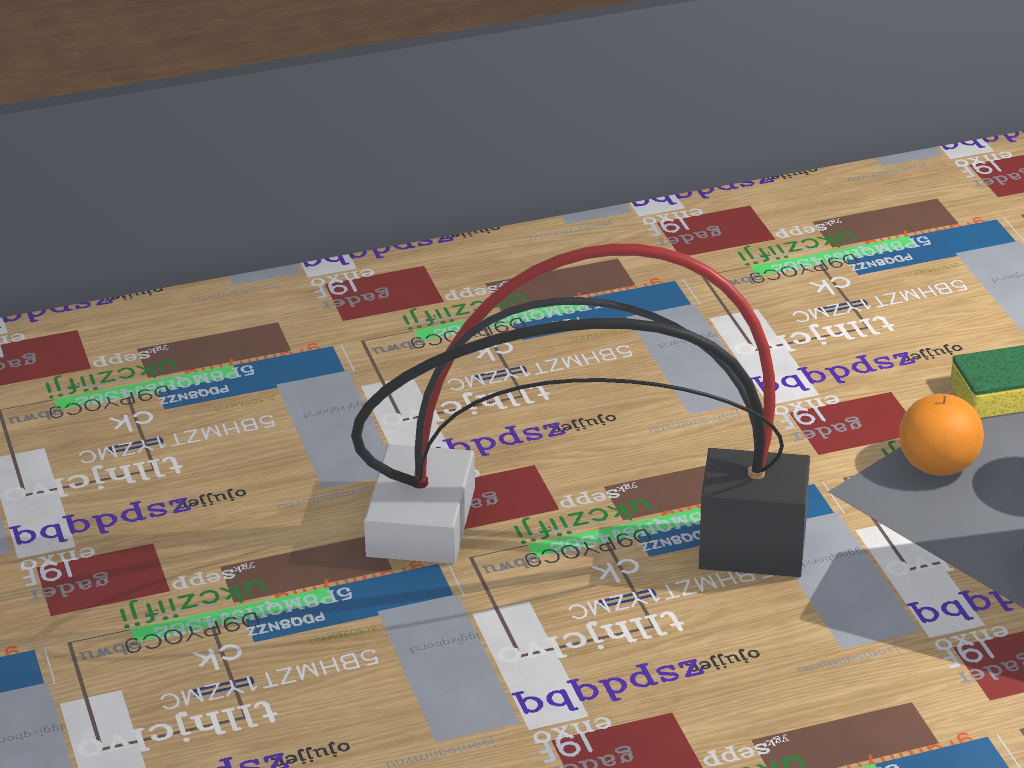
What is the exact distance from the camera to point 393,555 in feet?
8.624

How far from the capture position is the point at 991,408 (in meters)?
2.799

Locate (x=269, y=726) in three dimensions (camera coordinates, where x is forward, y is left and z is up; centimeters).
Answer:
(244.6, 21.2, -29.9)

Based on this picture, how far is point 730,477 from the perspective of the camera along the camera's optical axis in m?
2.584

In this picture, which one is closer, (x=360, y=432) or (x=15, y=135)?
(x=360, y=432)

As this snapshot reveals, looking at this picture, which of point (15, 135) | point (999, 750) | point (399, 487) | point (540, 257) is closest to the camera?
point (999, 750)

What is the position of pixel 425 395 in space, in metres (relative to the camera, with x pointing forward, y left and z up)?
(2.567, 0.079, -0.011)

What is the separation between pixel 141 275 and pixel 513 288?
2.062 ft

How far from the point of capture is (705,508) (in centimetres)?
257.2

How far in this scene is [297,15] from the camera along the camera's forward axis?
4.845m

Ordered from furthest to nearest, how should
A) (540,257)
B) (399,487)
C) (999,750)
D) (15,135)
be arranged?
1. (540,257)
2. (15,135)
3. (399,487)
4. (999,750)

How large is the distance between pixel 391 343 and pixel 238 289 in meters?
0.199

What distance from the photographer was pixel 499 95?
301.8cm

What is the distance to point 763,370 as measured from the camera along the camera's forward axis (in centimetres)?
255.6

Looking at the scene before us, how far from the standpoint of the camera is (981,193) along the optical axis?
10.360ft

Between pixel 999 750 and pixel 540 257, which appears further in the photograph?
pixel 540 257

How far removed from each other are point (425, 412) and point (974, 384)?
1.904 feet

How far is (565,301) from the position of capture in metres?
2.520

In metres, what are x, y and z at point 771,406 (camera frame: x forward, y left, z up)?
(2.565, -0.238, -0.021)

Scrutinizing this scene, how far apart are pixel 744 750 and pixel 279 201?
902mm

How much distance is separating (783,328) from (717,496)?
1.387 ft

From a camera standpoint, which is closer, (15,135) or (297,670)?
(297,670)

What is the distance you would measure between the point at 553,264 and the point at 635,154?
2.088 ft
